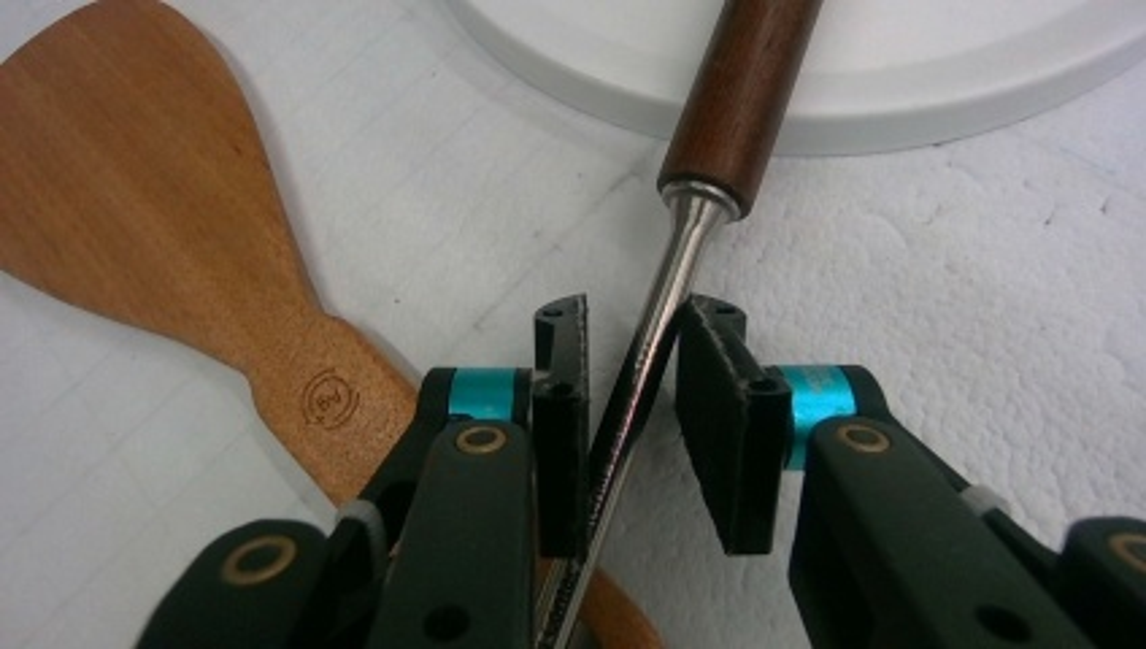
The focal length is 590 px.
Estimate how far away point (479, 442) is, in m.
0.066
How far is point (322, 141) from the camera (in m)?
0.143
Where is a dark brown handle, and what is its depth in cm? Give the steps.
Pixel: (747, 77)
Opposite edges: (696, 78), (785, 110)
Size in the image = √((785 - 696)² + (110 - 78)²) = 95 px
Actual size ≈ 1.5 cm
Depth = focal length × actual size / size in the image = 590 × 1.5 / 95 = 9.3 cm
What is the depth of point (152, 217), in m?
0.133
